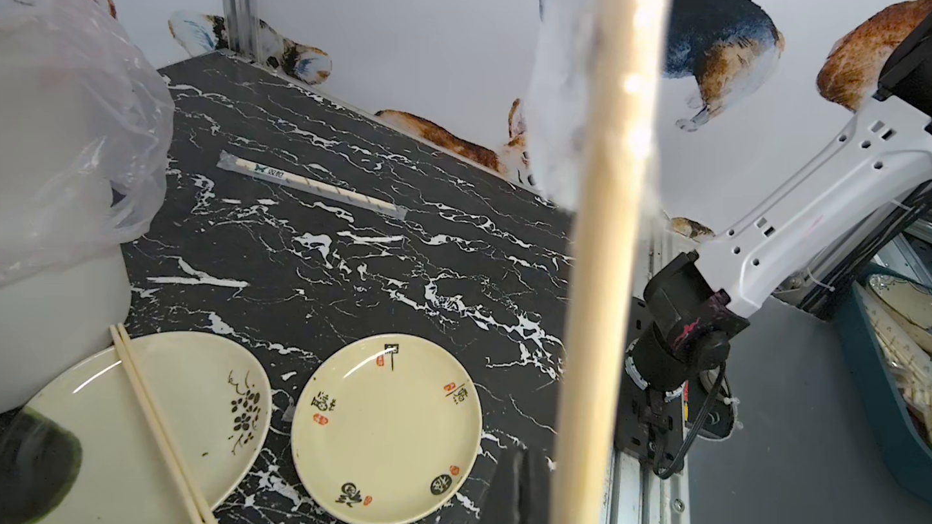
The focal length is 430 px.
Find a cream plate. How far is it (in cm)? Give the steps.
Pixel: (386, 416)
Endpoints: (292, 430), (481, 430)
Size in the image = 481 - 292 = 189 px
Actual size: about 14.7 cm
Distance = focal length * actual size / size in the image = 430 * 14.7 / 189 = 33.4 cm
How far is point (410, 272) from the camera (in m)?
0.493
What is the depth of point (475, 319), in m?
0.476
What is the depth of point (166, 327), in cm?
36.9
